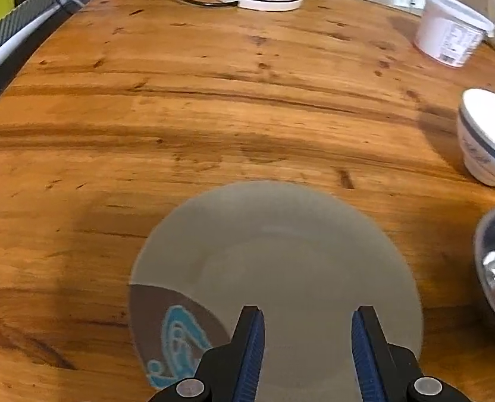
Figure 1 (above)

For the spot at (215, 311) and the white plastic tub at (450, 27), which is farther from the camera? The white plastic tub at (450, 27)
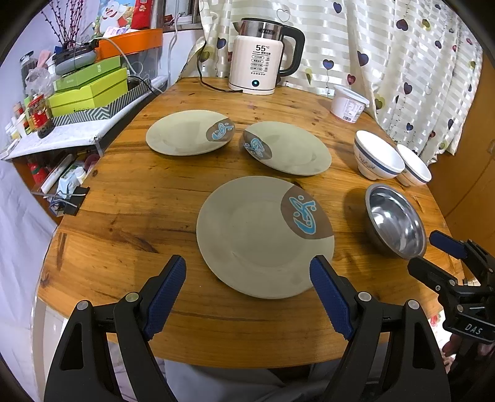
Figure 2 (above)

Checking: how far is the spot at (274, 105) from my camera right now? 43.9 centimeters
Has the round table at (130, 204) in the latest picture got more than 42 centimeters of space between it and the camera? Nope
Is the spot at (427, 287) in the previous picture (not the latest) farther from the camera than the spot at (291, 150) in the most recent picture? Nope
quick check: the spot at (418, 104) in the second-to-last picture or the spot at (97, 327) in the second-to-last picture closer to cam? The spot at (97, 327) in the second-to-last picture
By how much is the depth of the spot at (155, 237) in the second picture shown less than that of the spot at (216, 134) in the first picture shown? 10.6 centimeters
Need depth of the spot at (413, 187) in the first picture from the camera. 28.2 centimeters
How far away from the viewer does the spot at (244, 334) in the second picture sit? 14.2 centimeters
